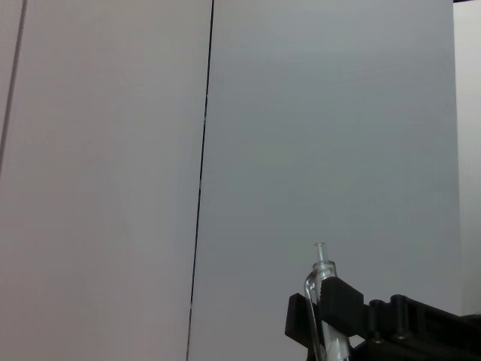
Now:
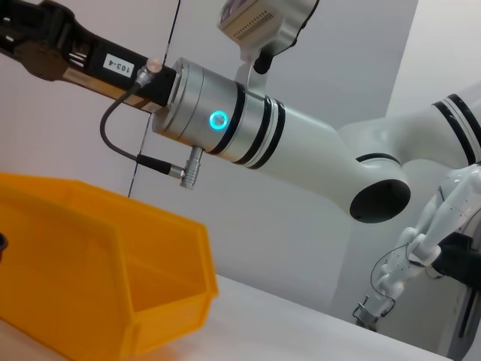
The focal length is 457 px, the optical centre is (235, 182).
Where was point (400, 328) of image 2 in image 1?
out of view
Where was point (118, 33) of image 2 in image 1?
[145, 244]
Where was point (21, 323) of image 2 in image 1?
out of view
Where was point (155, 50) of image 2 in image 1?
[184, 241]
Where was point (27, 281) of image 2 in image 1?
out of view
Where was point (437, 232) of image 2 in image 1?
out of view
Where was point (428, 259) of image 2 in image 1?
out of view
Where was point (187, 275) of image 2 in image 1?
out of view
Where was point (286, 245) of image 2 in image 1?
out of view
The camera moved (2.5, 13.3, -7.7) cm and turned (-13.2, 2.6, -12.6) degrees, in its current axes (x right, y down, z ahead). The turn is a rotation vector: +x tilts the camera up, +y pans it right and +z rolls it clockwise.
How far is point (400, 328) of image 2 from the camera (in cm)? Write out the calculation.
In image 1: out of view, so can't triangulate
Depth ≈ 205.3 cm
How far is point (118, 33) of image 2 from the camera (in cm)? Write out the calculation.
In image 1: (145, 244)
Lens distortion: small
With the camera's turn undone = (145, 244) rotated by (13.2, -2.6, 12.6) degrees = (123, 115)
Parallax in y = 115 - 33 = 82 px
Pixels from centre = 115 - 182 = -67 px
Depth = (focal length * move down - pixels from centre * move ahead) / parallax = (457 * 13.3 - (-67) * (-7.7)) / 82 = (6078.1 - 515.9) / 82 = 5562.2 / 82 = 67.8 cm
